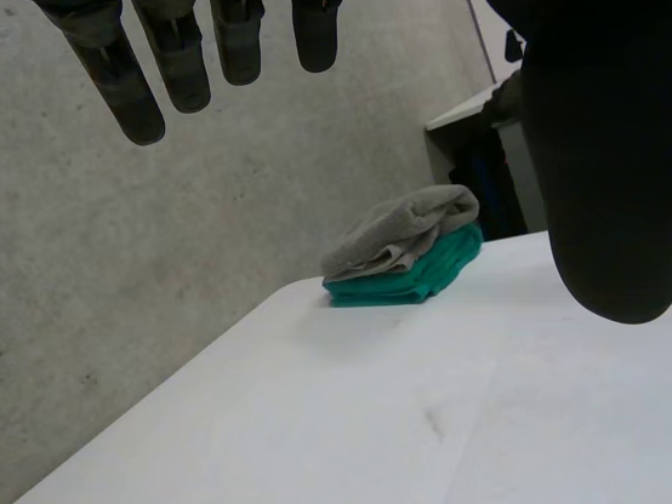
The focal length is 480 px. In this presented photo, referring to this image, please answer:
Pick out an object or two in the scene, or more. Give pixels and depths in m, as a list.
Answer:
- grey cloth [409, 224]: 0.600 m

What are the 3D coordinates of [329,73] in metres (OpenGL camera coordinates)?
(-0.019, 0.499, -1.315)

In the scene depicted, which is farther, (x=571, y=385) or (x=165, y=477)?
(x=165, y=477)

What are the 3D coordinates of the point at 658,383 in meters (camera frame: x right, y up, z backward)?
(0.236, -0.096, -0.350)

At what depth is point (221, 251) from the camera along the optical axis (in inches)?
35.75

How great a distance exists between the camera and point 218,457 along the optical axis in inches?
19.09

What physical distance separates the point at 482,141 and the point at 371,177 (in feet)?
2.35

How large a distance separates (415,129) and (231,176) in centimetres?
94.0

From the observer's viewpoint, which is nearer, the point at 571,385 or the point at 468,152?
the point at 571,385

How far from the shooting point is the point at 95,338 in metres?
0.69

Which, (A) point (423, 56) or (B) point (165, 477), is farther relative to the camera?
(A) point (423, 56)

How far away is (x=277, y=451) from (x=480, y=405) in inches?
7.70

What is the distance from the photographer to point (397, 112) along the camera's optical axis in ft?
5.28

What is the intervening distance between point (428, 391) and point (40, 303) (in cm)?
53.2

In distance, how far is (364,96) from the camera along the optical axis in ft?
4.74

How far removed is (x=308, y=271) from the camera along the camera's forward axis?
1100 mm

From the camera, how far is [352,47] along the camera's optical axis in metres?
1.44

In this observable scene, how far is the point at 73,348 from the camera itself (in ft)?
2.19
